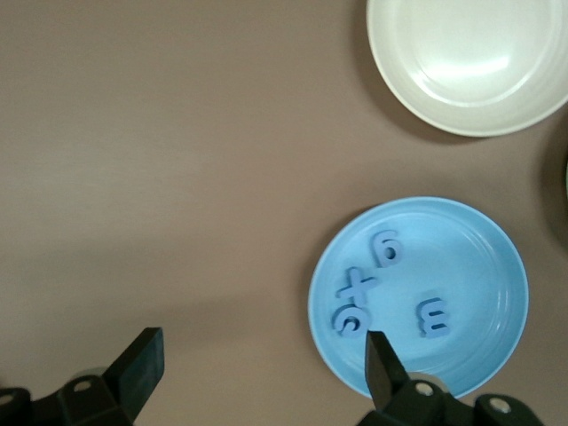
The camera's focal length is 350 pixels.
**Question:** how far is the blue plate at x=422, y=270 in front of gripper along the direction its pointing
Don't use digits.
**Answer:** six inches

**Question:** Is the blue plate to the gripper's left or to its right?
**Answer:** right

